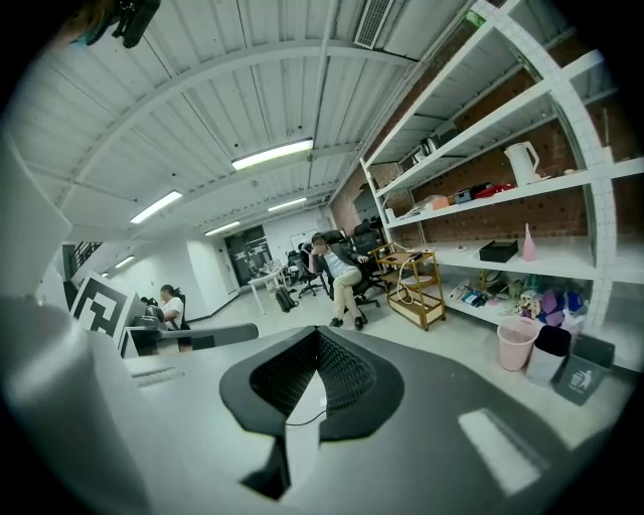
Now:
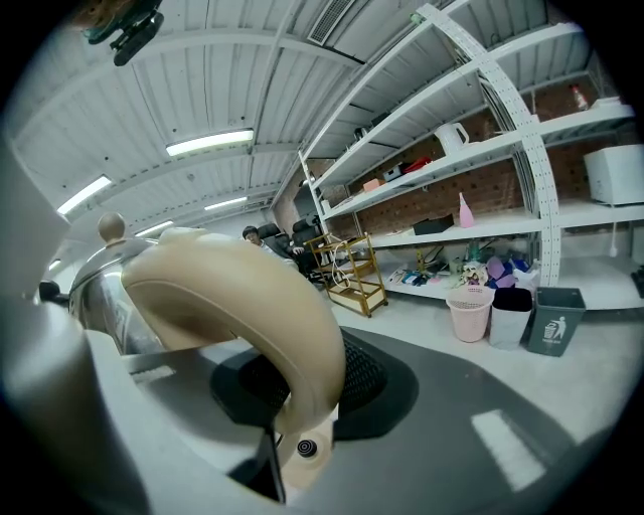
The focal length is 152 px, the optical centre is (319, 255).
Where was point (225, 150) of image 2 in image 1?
[286, 158]
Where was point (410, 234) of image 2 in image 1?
[474, 257]
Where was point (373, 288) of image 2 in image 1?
[434, 302]
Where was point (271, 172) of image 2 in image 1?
[328, 173]
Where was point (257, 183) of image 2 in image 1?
[315, 183]
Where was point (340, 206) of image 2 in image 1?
[406, 218]
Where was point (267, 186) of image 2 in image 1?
[325, 185]
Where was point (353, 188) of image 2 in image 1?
[418, 195]
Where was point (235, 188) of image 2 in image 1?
[295, 189]
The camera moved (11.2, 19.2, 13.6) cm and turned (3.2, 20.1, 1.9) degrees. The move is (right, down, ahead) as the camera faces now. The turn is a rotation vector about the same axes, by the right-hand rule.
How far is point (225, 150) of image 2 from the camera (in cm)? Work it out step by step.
Same point in image 1: (286, 158)
Lens distortion: too large to triangulate
Depth ≈ 210.8 cm
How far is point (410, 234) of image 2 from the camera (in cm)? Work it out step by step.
Same point in image 1: (474, 257)
Lens distortion: too large to triangulate
Depth ≈ 102.5 cm
